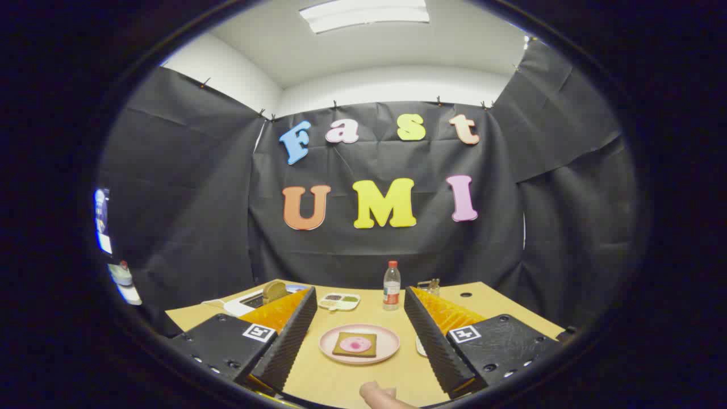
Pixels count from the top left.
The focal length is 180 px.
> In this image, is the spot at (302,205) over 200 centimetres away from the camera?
No
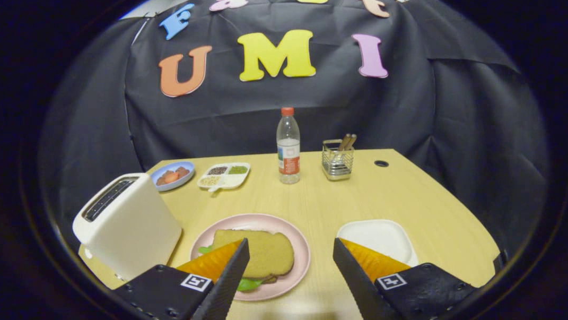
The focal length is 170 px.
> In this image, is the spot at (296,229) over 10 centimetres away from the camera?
Yes
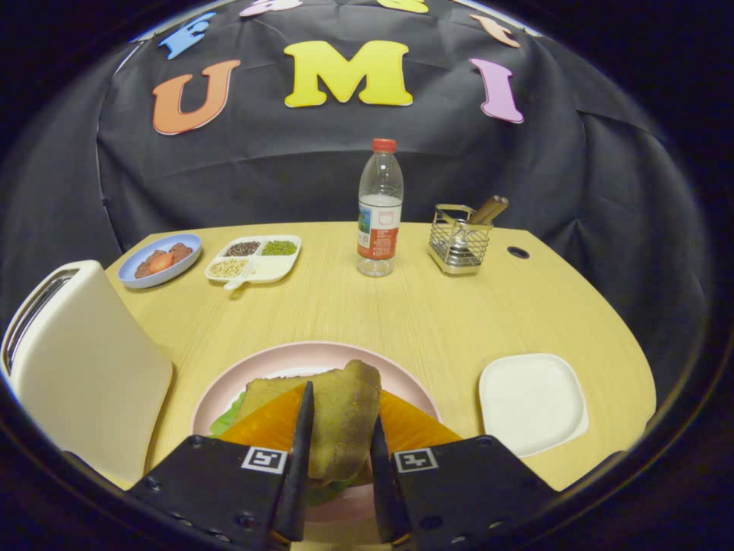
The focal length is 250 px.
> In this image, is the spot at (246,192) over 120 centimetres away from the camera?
No
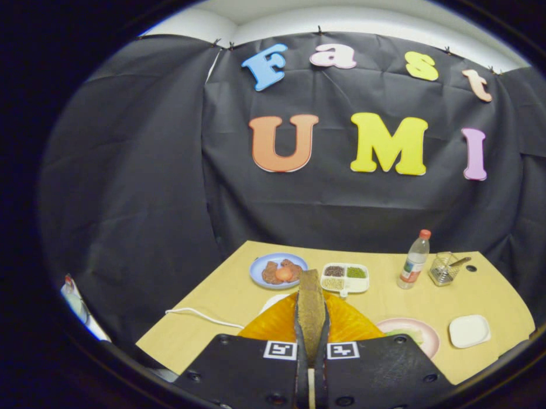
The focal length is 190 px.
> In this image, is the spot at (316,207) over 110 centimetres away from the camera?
No
